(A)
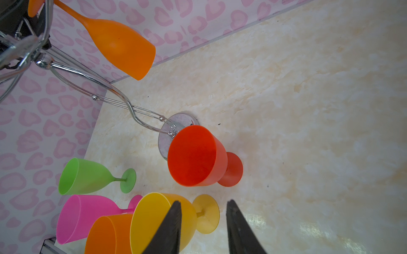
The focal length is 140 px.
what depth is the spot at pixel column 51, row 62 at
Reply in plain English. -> It's 19.2 cm away.
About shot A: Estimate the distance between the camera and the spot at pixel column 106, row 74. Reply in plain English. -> Somewhere near 78.2 cm.
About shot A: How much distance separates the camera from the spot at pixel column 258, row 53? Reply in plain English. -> About 40.5 cm from the camera.
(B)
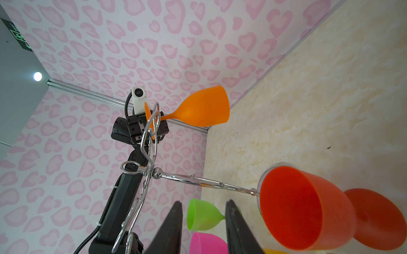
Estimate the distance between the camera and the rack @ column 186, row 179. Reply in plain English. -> 26.0 cm, roughly.
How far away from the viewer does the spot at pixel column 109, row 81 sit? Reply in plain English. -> The depth is 75.4 cm.
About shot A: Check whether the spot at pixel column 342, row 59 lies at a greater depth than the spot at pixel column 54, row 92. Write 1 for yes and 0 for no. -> 0
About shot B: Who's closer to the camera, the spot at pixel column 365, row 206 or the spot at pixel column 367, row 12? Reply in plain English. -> The spot at pixel column 365, row 206 sits closer.
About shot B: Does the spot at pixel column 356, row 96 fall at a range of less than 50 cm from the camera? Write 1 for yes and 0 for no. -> 1
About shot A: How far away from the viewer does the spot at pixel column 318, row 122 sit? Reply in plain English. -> About 28.4 cm from the camera.
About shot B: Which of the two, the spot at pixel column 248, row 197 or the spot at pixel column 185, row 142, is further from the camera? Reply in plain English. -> The spot at pixel column 185, row 142 is farther.
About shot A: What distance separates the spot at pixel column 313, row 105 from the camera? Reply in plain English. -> Around 29.9 cm.
